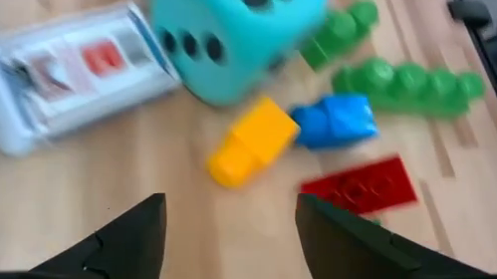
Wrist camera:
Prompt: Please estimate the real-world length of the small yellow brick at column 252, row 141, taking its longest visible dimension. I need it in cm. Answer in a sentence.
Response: From one end to the other, the small yellow brick at column 252, row 141 is roughly 6 cm.

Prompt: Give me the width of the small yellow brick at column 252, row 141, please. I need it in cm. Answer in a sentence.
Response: The physical width of the small yellow brick at column 252, row 141 comes out to 3 cm.

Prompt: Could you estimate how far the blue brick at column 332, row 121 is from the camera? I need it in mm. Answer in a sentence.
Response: In camera coordinates, the blue brick at column 332, row 121 has a depth of 217 mm.

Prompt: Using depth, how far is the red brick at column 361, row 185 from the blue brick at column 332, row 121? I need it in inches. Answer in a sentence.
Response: The real-world distance between the red brick at column 361, row 185 and the blue brick at column 332, row 121 is approximately 2 in.

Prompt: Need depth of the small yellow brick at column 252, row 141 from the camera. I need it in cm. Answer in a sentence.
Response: The camera sees the small yellow brick at column 252, row 141 at a depth of 19 cm.

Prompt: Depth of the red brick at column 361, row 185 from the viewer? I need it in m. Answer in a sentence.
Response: Seen from the camera, the red brick at column 361, row 185 lies at a depth of 0.21 m.

